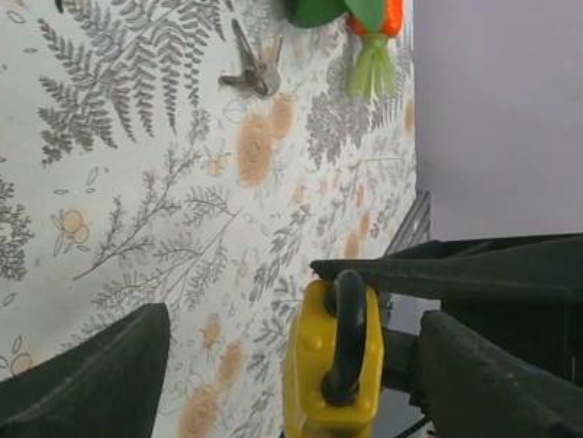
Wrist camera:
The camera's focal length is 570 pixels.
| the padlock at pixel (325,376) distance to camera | 15.6 centimeters |
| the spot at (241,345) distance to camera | 38.2 centimeters |
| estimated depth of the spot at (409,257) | 21.3 centimeters |
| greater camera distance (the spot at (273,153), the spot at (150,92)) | the spot at (273,153) |
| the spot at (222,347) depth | 36.0 centimeters |
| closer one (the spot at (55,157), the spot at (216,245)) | the spot at (55,157) |
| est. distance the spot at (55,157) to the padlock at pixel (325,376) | 14.3 centimeters |
